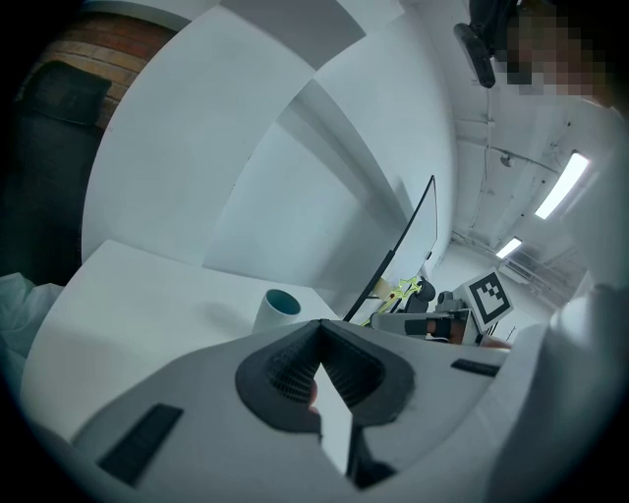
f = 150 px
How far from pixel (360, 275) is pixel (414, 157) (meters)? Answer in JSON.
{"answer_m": 1.052}
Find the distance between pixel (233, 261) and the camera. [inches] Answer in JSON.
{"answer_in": 24.9}
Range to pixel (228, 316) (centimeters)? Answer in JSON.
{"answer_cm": 29.8}
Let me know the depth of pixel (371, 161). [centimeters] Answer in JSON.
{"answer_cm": 66.3}
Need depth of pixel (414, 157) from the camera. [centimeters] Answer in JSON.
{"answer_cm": 81.7}
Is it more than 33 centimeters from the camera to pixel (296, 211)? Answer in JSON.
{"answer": true}
